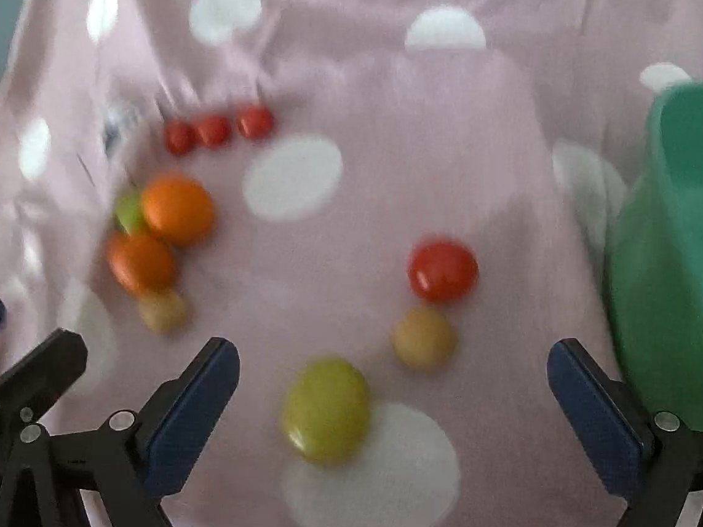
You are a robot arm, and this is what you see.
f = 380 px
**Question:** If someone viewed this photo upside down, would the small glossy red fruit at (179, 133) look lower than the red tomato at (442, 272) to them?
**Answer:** yes

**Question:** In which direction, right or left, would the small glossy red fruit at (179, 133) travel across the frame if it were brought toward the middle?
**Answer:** right

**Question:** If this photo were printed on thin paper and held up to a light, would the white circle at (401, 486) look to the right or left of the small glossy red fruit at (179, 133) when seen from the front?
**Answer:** right

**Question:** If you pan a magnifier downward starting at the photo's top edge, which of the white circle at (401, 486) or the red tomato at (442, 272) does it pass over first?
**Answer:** the red tomato

